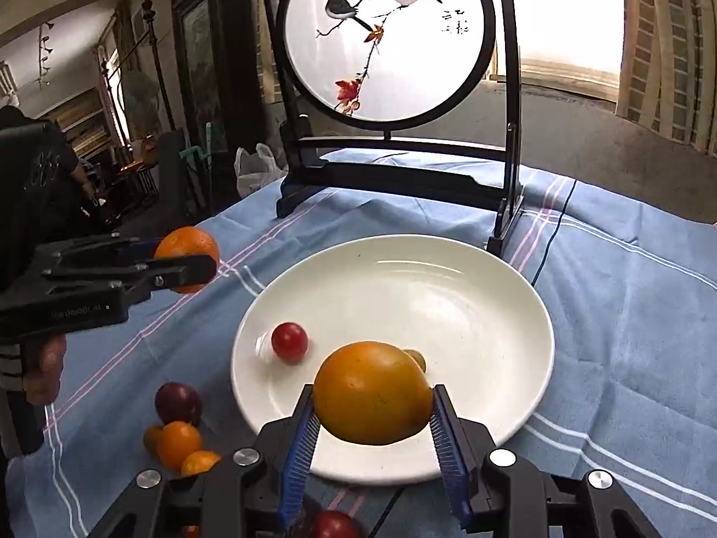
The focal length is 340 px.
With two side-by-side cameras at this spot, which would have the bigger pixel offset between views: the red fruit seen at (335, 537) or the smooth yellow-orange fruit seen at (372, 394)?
the smooth yellow-orange fruit
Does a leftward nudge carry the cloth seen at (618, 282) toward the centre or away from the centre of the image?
toward the centre
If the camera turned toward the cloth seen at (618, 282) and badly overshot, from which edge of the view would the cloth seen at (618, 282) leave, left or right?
left
